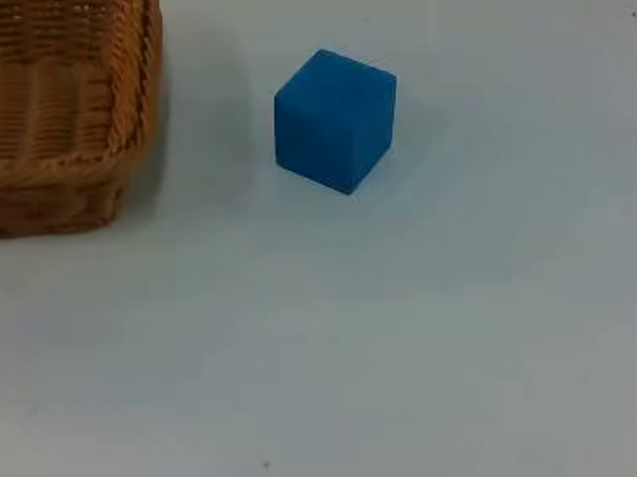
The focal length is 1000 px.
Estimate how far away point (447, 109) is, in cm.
60.1
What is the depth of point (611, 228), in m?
0.536
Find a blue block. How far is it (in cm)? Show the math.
Position in the image: (334, 109)
Endpoints: (312, 177), (354, 60)
Size in pixels = sqrt((354 - 312)^2 + (177 - 60)^2) = 124 px
True size: about 6.7 cm
Depth = focal length * true size / size in pixels = 1000 * 6.7 / 124 = 54.0 cm
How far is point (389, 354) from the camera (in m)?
0.484
